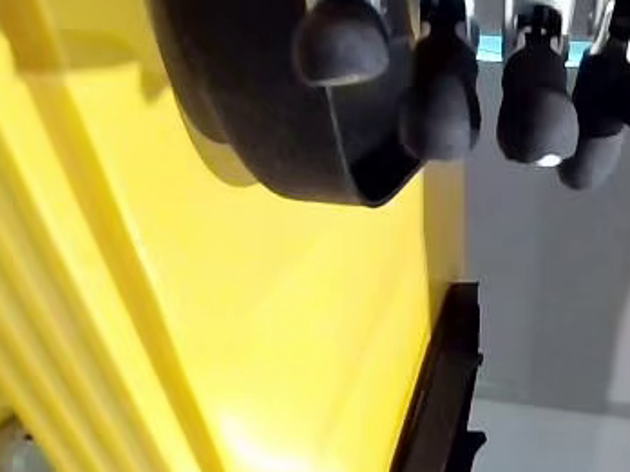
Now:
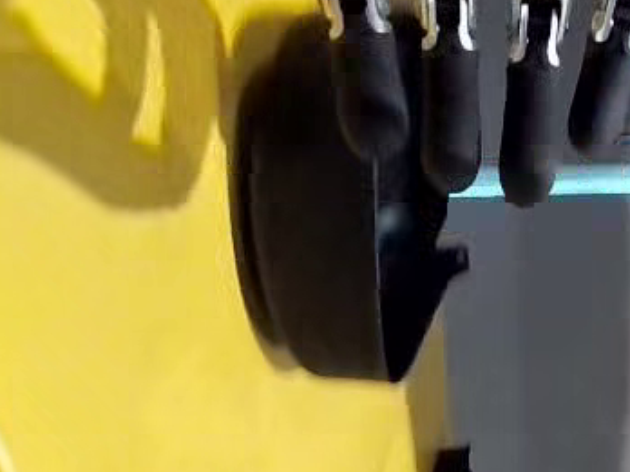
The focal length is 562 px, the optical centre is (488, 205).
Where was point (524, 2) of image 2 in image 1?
on the gripper
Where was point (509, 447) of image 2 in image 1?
[518, 298]
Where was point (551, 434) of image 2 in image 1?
[557, 291]
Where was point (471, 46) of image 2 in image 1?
moved
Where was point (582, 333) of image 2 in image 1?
[597, 203]
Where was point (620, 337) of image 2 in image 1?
out of view
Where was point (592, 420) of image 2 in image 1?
[597, 282]
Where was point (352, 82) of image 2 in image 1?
moved
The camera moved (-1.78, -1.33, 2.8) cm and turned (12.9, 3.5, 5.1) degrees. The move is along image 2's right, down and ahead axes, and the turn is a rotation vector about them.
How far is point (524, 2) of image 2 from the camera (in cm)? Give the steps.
In image 1: it moves with the camera, so can't triangulate
Estimated depth ≈ 12.4 cm
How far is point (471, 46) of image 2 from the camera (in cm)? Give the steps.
In image 1: it moved, so can't triangulate
Estimated depth ≈ 12.8 cm
